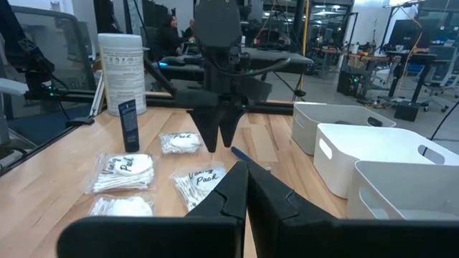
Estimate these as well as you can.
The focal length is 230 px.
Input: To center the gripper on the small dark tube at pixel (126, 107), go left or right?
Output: Left.
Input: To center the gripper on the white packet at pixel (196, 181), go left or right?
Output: Left.
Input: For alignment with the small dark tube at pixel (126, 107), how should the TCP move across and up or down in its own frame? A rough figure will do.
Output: 20 cm to the left, 6 cm down.
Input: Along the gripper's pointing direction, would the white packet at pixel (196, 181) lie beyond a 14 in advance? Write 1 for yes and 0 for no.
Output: 0
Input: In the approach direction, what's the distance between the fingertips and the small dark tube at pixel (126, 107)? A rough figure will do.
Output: 32 cm.
